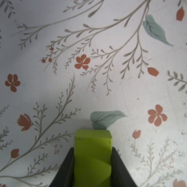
Please find the distance between the lime block at (x=93, y=163) and the gripper's fingertips. Answer: 0.6 inches
